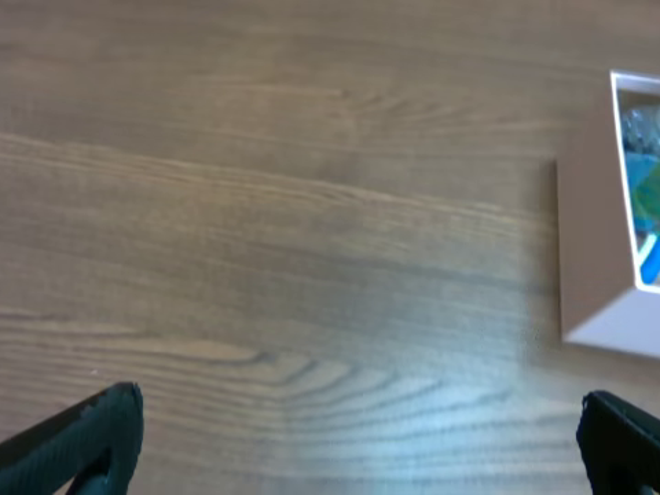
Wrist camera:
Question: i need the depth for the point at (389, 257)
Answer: Depth: 37.0 cm.

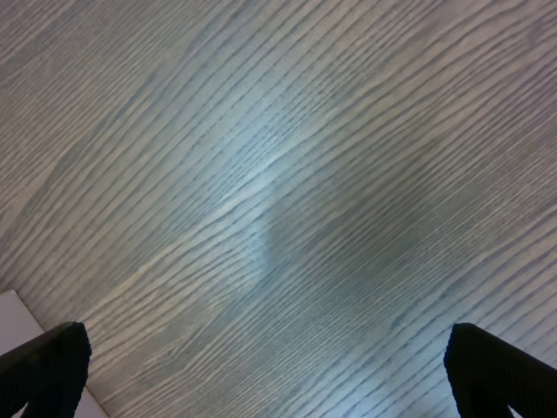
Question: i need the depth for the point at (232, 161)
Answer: Depth: 31.4 cm.

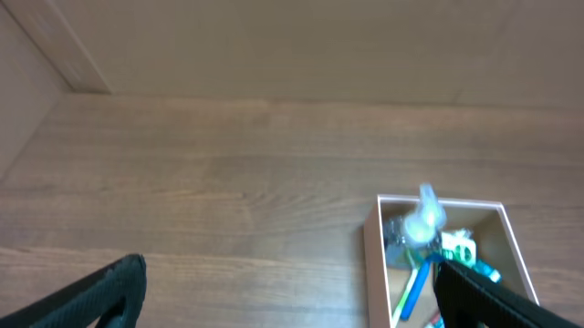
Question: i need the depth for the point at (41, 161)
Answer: Depth: 59.1 cm.

